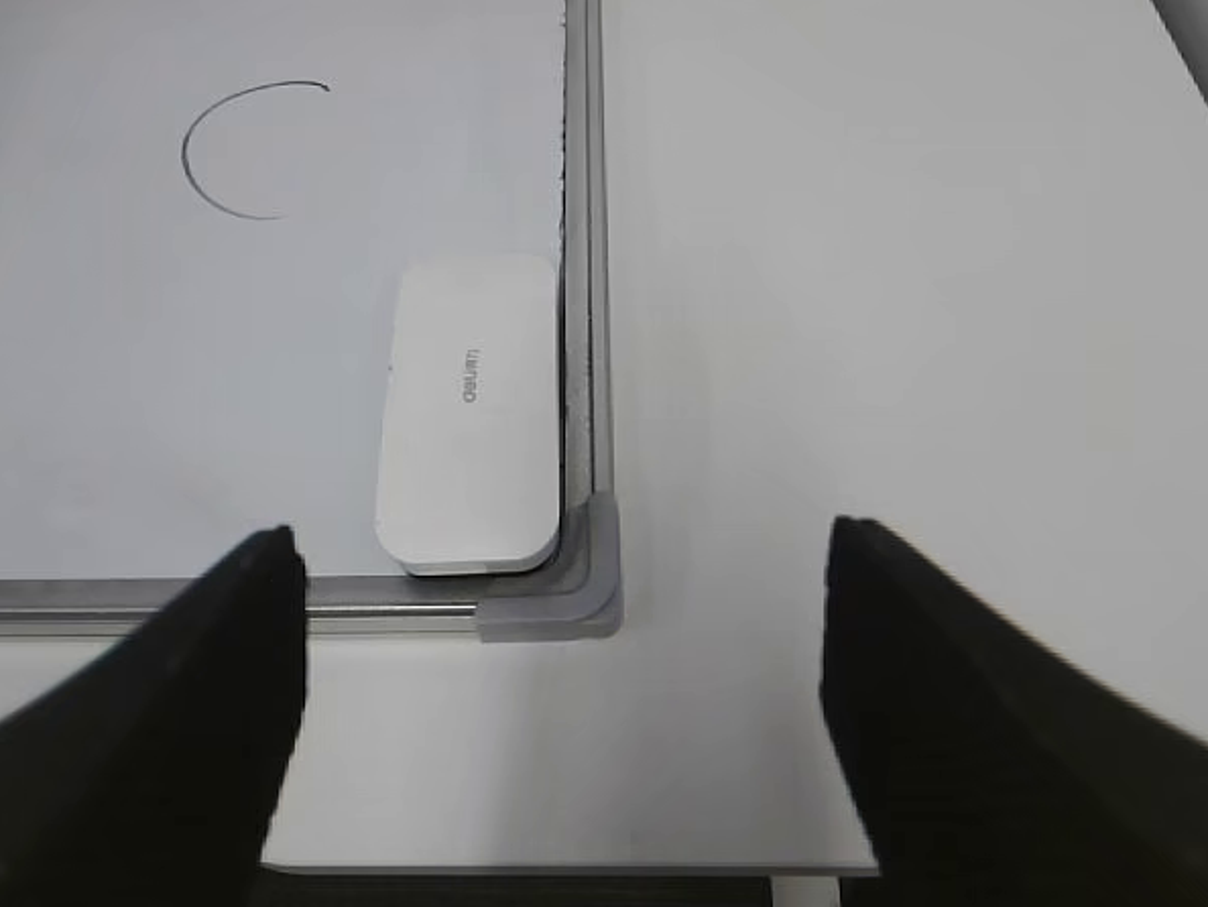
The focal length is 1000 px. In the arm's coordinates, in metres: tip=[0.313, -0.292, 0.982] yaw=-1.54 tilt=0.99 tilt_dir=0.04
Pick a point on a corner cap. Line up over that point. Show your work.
Corner cap: at (570, 586)
Spot straight below the gripper: (565, 844)
Gap right in the picture ≈ 0.003 m
Gap up in the picture ≈ 0.076 m
Picture right, in the arm's axes = (cos(yaw), sin(yaw)) = (cos(-1.54), sin(-1.54)) = (0.031, -1.000)
Picture up, in the arm's axes = (-sin(yaw), cos(yaw)) = (1.000, 0.031)
Move = gap right × picture right + gap up × picture up = 0.003 × (0.031, -1.000) + 0.076 × (1.000, 0.031) = (0.076, -0.001) m
Target = tip + move = (0.313, -0.292) + (0.076, -0.001) = (0.389, -0.293) m
Length of the move = √(0.076² + (-0.001)²) = 0.076 m
Lined up already (within 0.02 m)? 0.076 ≥ 0.02, so no
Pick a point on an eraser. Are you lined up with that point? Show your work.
Eraser: at (466, 415)
Spot straight below the gripper: (565, 844)
Gap right in the picture ≈ -0.033 m
Gap up in the picture ≈ 0.136 m
Picture right, in the arm's axes = (cos(yaw), sin(yaw)) = (cos(-1.54), sin(-1.54)) = (0.031, -1.000)
Picture up, in the arm's axes = (-sin(yaw), cos(yaw)) = (1.000, 0.031)
Move = gap right × picture right + gap up × picture up = -0.033 × (0.031, -1.000) + 0.136 × (1.000, 0.031) = (0.135, 0.037) m
Target = tip + move = (0.313, -0.292) + (0.135, 0.037) = (0.448, -0.255) m
Length of the move = √(0.135² + 0.037²) = 0.140 m
Lined up (within 0.02 m)? 0.140 ≥ 0.02, so no
